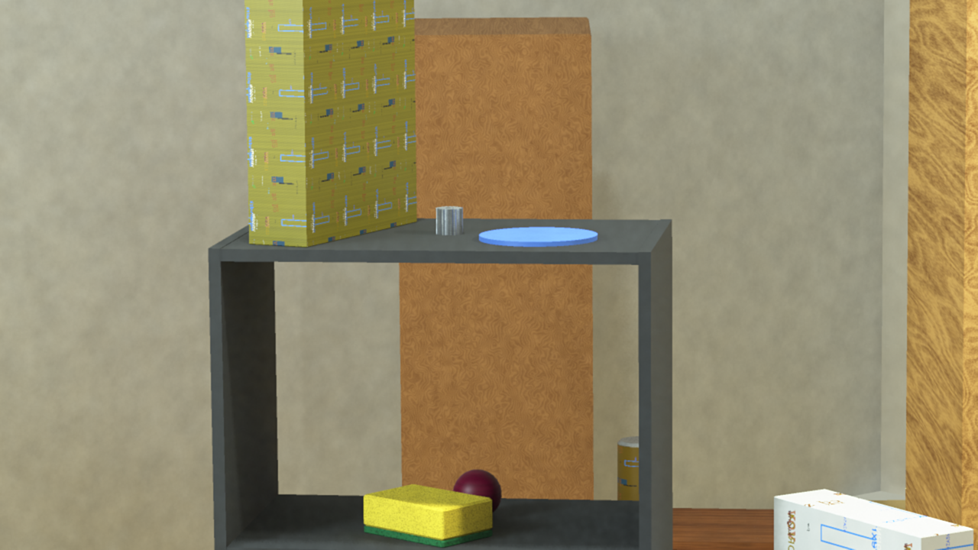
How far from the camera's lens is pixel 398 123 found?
2.846 metres

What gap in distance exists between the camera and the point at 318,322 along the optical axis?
637.5 cm

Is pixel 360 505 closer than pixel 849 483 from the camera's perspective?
Yes

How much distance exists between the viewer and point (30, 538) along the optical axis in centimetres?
601.5

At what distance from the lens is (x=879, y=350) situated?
7.356 m

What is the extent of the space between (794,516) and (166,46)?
350.5cm

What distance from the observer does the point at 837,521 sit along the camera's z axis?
8.863 ft

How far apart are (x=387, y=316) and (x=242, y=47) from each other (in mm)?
642

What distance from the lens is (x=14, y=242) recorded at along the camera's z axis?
5931 millimetres

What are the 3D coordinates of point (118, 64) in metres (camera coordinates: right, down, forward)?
(-0.682, -0.387, 6.029)

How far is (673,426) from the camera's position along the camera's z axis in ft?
22.925

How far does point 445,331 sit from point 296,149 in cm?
292.9

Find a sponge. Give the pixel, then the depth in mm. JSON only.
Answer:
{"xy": [428, 516], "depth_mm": 2745}

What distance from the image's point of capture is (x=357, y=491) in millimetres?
6476

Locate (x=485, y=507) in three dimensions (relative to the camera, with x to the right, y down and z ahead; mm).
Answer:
(-3, 197, 2771)

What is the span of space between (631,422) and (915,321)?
2.803m

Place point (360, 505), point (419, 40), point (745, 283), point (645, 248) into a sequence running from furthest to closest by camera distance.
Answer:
point (745, 283)
point (419, 40)
point (360, 505)
point (645, 248)

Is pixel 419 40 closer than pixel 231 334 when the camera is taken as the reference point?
No
